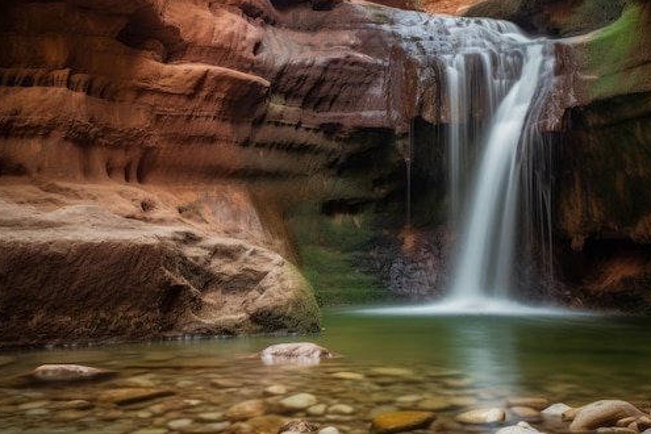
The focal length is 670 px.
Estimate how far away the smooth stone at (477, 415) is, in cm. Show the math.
Endpoints: (457, 416), (505, 416)
Actual size ≈ 23.8 cm
Size in the image = 505 − 457 = 48 px
Depth = focal length × actual size / size in the image = 670 × 23.8 / 48 = 332.2 cm
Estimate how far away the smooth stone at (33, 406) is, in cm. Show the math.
Endpoints: (17, 407), (48, 403)
Actual size ≈ 16.2 cm
Size in the image = √((48 − 17)² + (407 − 403)²) = 31 px
Depth = focal length × actual size / size in the image = 670 × 16.2 / 31 = 350.1 cm
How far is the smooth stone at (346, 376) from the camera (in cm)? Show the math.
Endpoints: (331, 374), (364, 376)
Actual size ≈ 21.5 cm
Size in the image = √((364 − 331)² + (376 − 374)²) = 33 px
Depth = focal length × actual size / size in the image = 670 × 21.5 / 33 = 436.5 cm
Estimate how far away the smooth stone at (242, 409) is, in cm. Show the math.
Endpoints: (225, 415), (265, 404)
Actual size ≈ 20.7 cm
Size in the image = √((265 − 225)² + (415 − 404)²) = 41 px
Depth = focal length × actual size / size in the image = 670 × 20.7 / 41 = 338.3 cm
